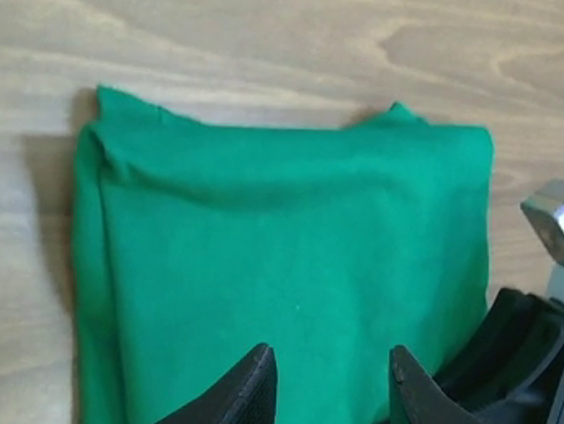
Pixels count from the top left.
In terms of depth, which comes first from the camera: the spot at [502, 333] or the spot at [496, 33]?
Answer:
the spot at [502, 333]
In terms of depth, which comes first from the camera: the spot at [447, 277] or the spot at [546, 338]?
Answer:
the spot at [546, 338]
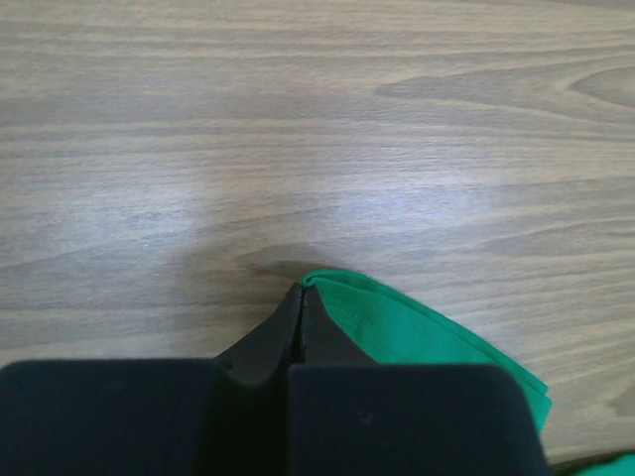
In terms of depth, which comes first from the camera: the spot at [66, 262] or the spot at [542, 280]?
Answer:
the spot at [66, 262]
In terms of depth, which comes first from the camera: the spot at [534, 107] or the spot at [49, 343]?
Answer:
the spot at [49, 343]
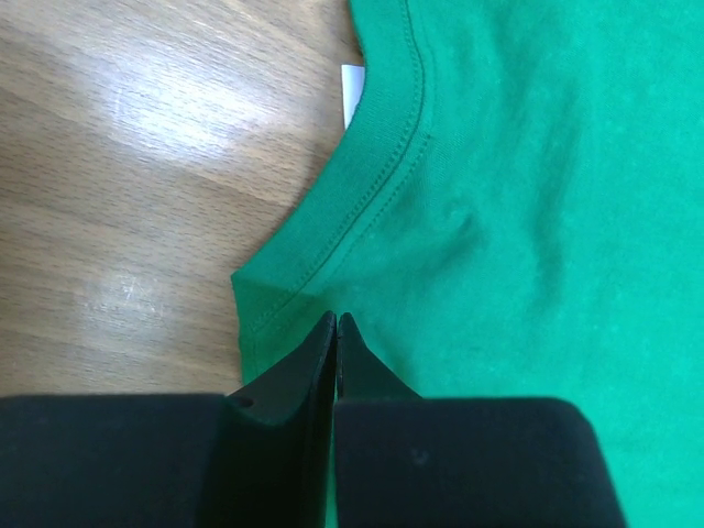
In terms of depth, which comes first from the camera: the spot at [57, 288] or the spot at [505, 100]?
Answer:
the spot at [57, 288]
